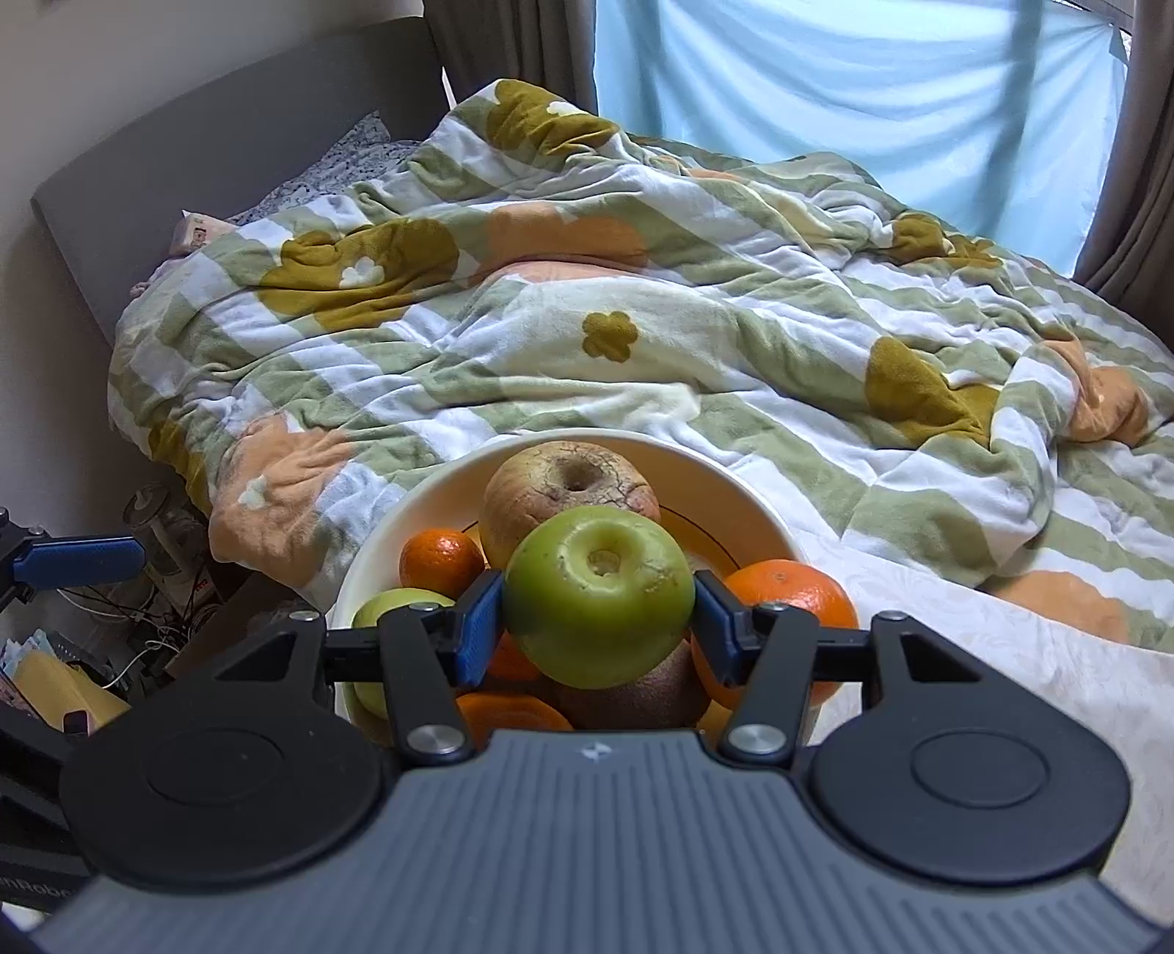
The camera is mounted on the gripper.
[request] With pixel columns counted from the left edge, is the centre column minus the large orange at (789, 581)'s column negative or positive?
[reply] Negative.
[request] If a sheet were pulled sideways across the picture so it covered the green apple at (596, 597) before the large orange at (789, 581), which side would it come from, right or left?
[reply] Left.
